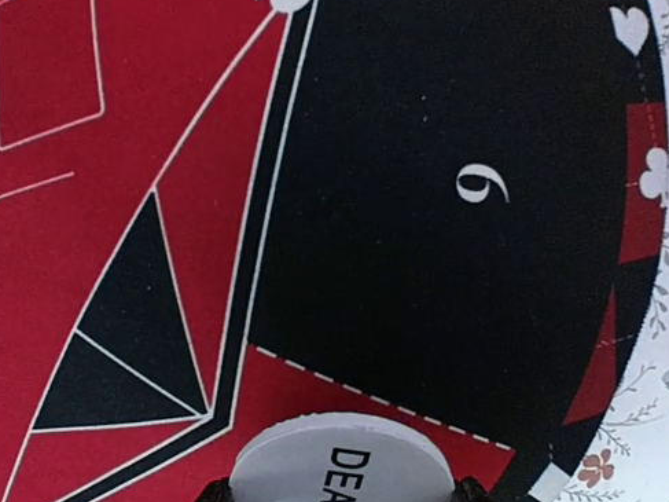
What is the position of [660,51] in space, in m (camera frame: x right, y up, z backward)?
(0.094, 0.059, -0.105)

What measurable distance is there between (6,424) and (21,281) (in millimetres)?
47

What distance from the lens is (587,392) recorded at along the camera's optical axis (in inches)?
4.46

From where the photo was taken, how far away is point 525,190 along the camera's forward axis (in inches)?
4.22

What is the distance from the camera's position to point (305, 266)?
0.108 meters

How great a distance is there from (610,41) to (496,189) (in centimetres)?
5.6

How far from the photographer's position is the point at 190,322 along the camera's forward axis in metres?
0.109

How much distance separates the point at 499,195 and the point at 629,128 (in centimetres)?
4.5

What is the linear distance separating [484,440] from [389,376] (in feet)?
0.110

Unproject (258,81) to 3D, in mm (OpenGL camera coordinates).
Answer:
(-18, 39, -103)

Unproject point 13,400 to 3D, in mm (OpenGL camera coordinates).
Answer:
(-94, -43, -110)

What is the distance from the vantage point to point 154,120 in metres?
0.103

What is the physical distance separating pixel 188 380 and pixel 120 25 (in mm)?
91

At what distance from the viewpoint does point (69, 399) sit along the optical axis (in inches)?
4.34

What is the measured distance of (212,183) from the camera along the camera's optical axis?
10.5 cm

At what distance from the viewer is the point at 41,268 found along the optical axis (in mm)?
106

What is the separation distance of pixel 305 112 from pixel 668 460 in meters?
0.158

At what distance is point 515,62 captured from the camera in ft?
0.341
